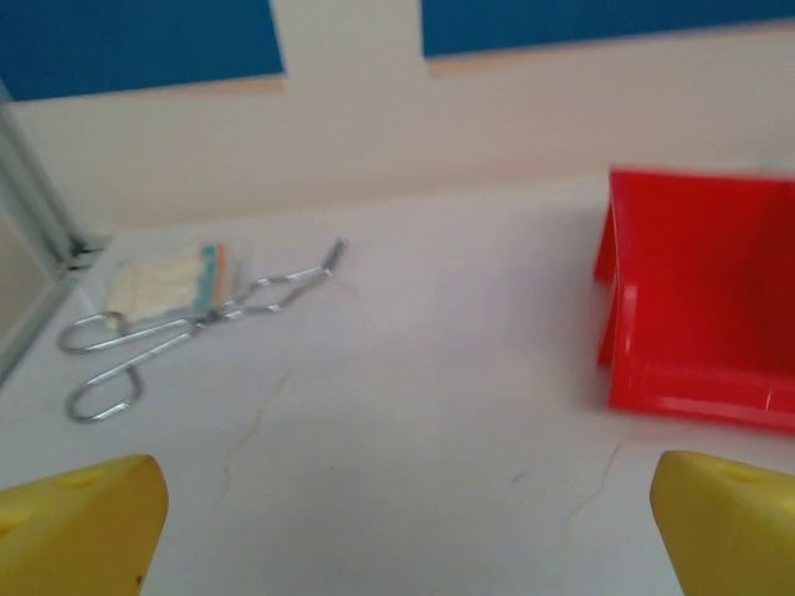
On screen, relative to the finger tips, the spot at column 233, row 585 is lower.
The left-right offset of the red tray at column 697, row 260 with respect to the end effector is 22.8 centimeters to the right.
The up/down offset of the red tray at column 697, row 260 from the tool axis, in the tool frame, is 6.4 centimeters down.
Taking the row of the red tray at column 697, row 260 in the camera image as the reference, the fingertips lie below it.
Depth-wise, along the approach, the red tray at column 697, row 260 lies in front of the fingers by 28.3 centimeters.
